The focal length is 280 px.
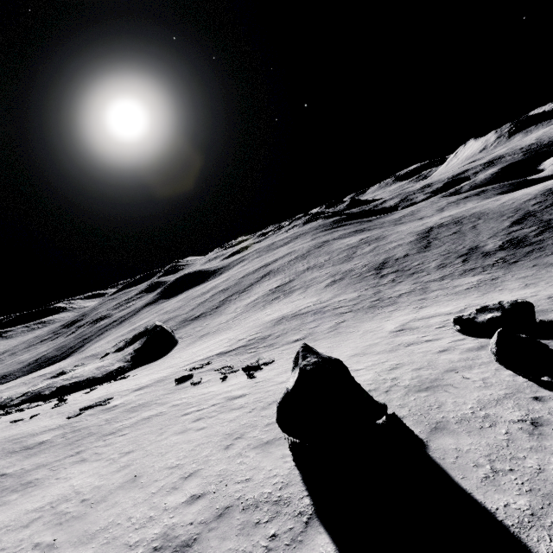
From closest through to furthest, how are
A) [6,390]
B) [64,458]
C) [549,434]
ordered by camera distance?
[549,434], [64,458], [6,390]

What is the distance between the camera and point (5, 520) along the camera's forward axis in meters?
8.48

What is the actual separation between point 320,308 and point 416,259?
730 inches

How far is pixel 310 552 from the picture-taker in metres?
5.11

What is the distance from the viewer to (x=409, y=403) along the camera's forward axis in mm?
8922

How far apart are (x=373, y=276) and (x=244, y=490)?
3596 centimetres

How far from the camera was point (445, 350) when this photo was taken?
1316cm

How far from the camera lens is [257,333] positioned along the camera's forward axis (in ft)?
95.7

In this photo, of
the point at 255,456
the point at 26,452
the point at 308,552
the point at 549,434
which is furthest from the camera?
the point at 26,452

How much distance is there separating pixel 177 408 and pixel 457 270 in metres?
31.7

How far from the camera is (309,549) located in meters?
5.17

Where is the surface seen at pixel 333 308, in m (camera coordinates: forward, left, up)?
(29.72, -6.18, -3.48)

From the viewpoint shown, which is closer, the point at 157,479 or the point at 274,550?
the point at 274,550

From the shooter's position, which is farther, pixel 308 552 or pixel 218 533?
pixel 218 533

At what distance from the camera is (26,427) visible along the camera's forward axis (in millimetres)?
18500

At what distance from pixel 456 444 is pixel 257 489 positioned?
16.4ft

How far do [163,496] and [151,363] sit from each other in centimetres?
3578

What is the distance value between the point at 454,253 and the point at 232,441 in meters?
38.4

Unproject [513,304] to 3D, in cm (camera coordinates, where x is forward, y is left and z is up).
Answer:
(1376, -1180, -140)

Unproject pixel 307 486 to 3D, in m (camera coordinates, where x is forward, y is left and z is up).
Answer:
(6.57, -0.73, -5.00)

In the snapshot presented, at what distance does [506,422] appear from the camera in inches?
274

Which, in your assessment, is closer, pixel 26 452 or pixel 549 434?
pixel 549 434

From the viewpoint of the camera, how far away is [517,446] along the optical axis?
6195 mm
